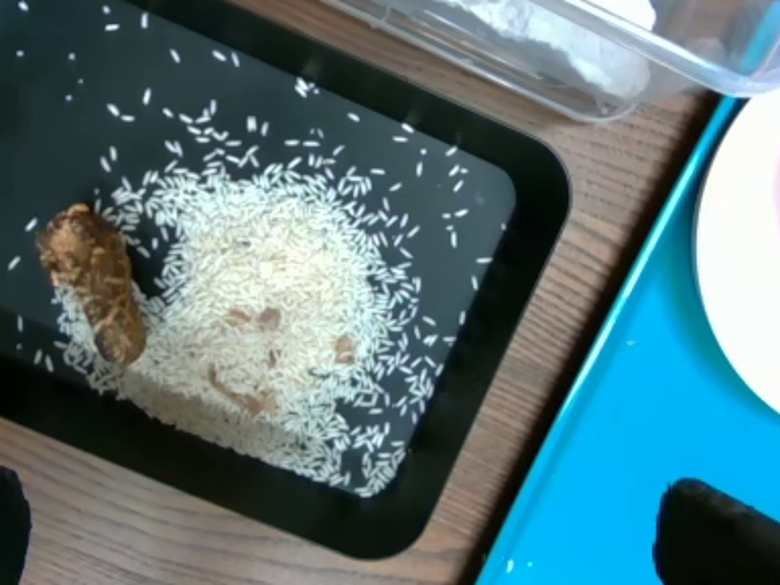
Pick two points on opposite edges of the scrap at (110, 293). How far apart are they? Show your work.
Real size ≈ 6.5 cm
Opposite edges: (57, 214), (145, 346)
Apparent size = √((145 - 57)² + (346 - 214)²) = 159 px
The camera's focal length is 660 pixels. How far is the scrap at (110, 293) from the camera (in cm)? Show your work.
Depth = focal length × real size / apparent size = 660 × 6.5 / 159 = 27.0 cm
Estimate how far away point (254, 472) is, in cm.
30.0
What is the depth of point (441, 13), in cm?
27.6
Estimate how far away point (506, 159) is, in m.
0.287
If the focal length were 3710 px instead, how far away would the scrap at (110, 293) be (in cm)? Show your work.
Depth = focal length × real size / apparent size = 3710 × 6.5 / 159 = 151.7 cm
